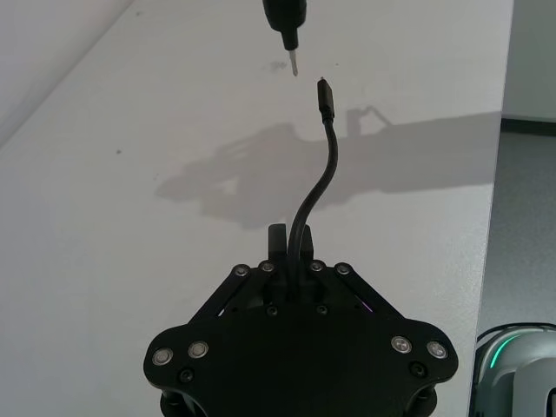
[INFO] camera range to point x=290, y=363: 3.9 in.
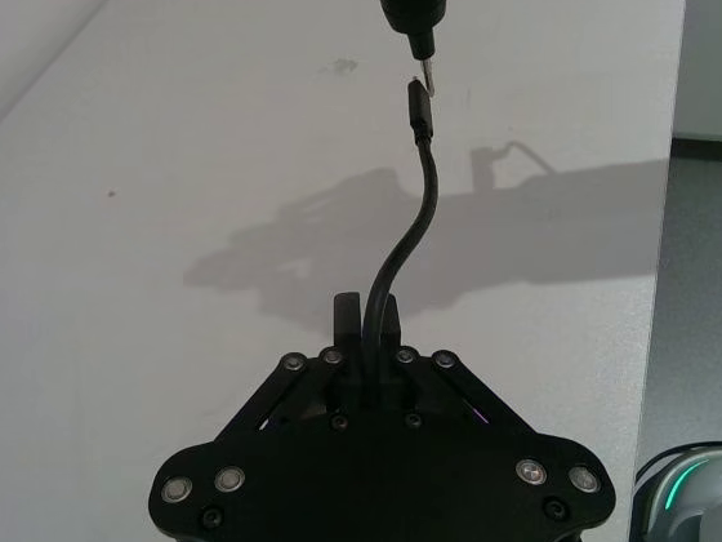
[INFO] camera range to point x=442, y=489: 4.1 in.
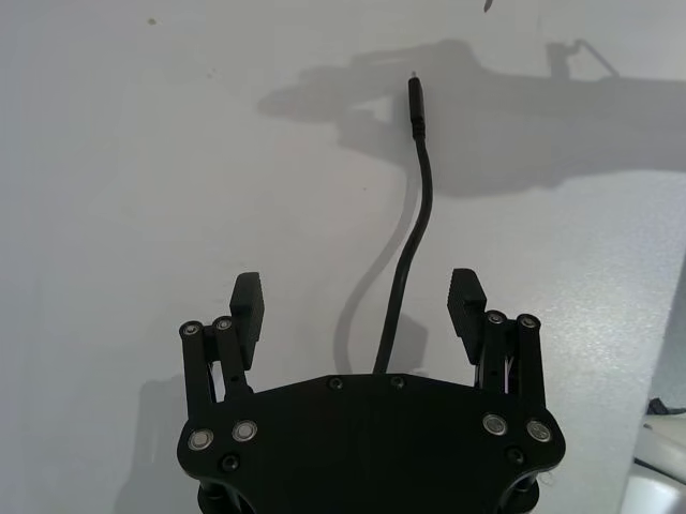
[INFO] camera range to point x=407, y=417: 4.4 in.
